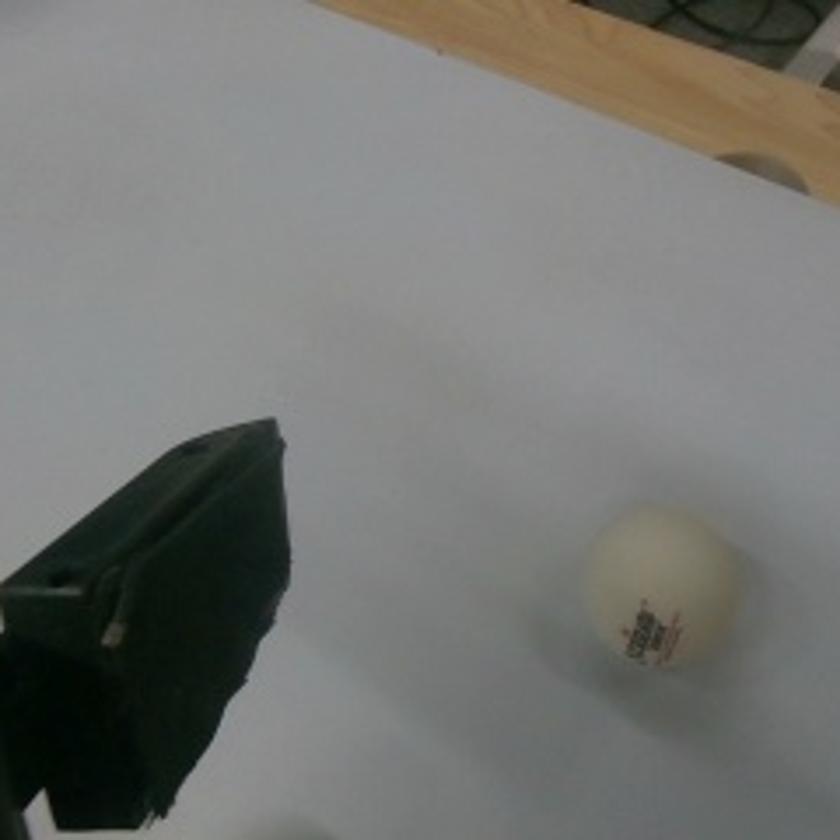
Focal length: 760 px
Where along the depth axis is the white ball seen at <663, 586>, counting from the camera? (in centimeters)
Around 17.7 cm
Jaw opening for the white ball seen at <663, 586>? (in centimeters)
Around 3.8 cm
